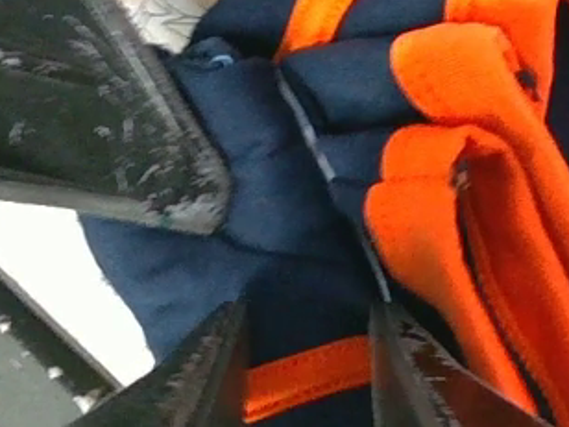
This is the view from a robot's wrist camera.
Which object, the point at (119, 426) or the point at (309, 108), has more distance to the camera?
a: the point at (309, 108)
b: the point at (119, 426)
a

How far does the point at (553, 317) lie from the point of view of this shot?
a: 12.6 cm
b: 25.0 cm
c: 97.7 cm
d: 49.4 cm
a

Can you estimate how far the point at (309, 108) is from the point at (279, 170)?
1.3 cm

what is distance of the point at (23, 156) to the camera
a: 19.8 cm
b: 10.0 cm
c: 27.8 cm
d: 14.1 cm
d

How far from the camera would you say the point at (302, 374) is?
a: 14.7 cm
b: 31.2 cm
a

